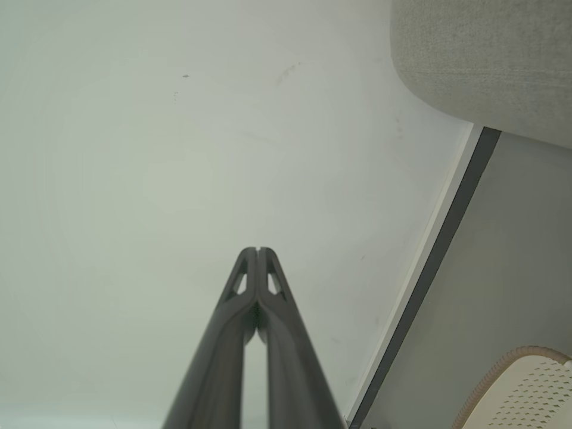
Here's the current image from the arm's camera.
What distance separates the spot at (88,130) from the spot at (445,170)?
A) 202.4 centimeters
B) 98.1 centimeters
C) 68.3 centimeters
D) 140.9 centimeters
Answer: C
what is distance of the spot at (267,111) to the camera
A) 52.3 centimeters
B) 100.1 centimeters
C) 27.3 centimeters
D) 191.7 centimeters
Answer: A
Depth to the spot at (102,400), please.
A) 154.6 centimeters
B) 78.6 centimeters
Answer: B
how far away is the spot at (88,130) from the camera in this shot
A) 20.5 centimeters
B) 31.6 centimeters
C) 48.8 centimeters
D) 13.3 centimeters
Answer: C
